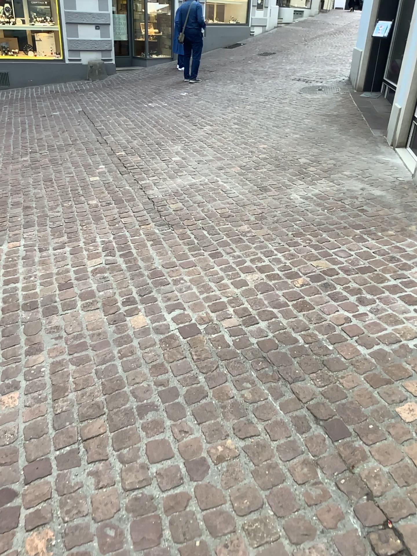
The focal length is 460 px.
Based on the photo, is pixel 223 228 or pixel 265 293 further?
pixel 223 228

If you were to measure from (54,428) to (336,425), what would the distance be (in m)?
1.11

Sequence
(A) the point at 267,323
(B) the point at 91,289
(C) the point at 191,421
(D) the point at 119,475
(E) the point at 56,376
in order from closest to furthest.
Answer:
(D) the point at 119,475 < (C) the point at 191,421 < (E) the point at 56,376 < (A) the point at 267,323 < (B) the point at 91,289

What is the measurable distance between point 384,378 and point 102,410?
119 centimetres

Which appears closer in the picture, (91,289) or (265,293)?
(265,293)

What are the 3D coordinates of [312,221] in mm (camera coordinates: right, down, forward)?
(769, -369, 3379)

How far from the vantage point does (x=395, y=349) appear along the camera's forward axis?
2.10m

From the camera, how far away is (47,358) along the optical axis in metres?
2.24

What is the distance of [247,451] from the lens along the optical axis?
66.0 inches

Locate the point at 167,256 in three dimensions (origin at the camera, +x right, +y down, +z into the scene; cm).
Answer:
(-27, -10, 304)

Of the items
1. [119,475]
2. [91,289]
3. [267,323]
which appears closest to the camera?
[119,475]

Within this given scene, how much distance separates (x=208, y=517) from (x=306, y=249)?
189 cm

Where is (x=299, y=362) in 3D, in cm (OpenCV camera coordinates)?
(41, 41, 207)

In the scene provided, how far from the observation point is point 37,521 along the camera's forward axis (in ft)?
4.99

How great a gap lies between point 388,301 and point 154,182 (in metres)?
2.61

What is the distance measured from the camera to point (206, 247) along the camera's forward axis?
10.2 feet

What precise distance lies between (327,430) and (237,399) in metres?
0.38

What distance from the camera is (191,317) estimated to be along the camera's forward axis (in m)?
2.44

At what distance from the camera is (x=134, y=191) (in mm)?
4191

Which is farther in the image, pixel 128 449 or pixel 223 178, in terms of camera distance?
pixel 223 178

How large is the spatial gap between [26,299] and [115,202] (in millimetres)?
1505

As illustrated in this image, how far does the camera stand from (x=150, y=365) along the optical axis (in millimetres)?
2135

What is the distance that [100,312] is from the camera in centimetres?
255
